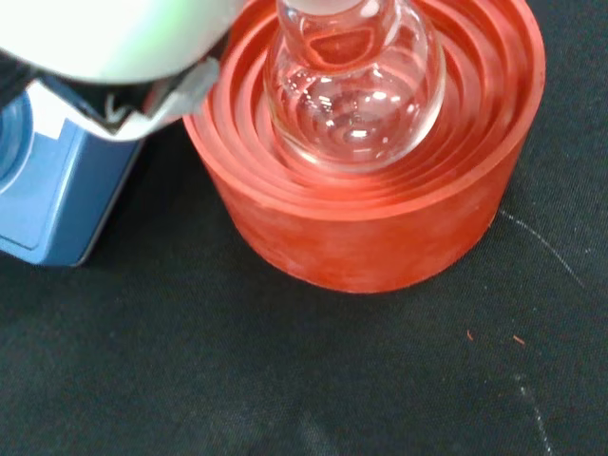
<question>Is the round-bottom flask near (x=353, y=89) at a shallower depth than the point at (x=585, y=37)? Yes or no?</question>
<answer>yes</answer>
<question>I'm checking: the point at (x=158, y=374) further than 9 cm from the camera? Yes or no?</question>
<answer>yes</answer>
